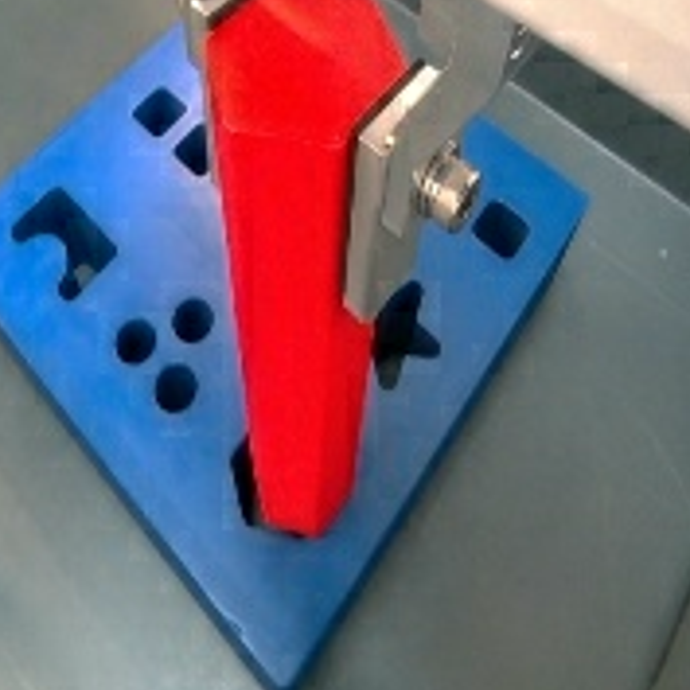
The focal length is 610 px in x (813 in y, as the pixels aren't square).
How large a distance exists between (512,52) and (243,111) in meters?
0.047

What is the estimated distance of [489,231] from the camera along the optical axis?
32.2 centimetres

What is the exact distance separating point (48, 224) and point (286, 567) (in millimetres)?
186

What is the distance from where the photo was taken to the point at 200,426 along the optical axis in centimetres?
24.8

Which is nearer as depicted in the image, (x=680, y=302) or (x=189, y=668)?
(x=189, y=668)

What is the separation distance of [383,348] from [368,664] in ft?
0.370

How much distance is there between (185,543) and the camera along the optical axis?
0.228 meters

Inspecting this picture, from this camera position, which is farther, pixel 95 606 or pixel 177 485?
pixel 95 606

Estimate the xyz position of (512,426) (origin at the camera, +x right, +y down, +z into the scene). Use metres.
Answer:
(0.083, 0.031, 0.317)

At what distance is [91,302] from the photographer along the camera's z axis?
26.7 centimetres

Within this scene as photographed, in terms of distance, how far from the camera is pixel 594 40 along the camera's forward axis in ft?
0.238

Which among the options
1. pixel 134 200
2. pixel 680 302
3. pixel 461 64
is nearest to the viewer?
pixel 461 64

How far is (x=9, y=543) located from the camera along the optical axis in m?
0.269

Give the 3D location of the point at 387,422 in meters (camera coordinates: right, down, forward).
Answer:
(0.017, 0.024, 0.257)

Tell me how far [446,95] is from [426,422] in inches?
6.43

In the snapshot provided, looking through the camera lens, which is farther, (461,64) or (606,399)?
(606,399)

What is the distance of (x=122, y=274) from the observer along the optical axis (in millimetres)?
274

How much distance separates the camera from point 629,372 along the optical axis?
1.099 ft

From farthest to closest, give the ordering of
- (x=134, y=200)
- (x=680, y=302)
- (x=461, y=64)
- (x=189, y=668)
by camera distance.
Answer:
(x=680, y=302) > (x=134, y=200) > (x=189, y=668) > (x=461, y=64)

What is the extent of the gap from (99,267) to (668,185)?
0.333 meters

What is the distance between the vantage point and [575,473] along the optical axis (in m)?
0.310

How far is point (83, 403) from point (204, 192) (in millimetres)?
99

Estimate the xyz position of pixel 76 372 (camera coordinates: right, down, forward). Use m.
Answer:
(-0.116, 0.009, 0.252)
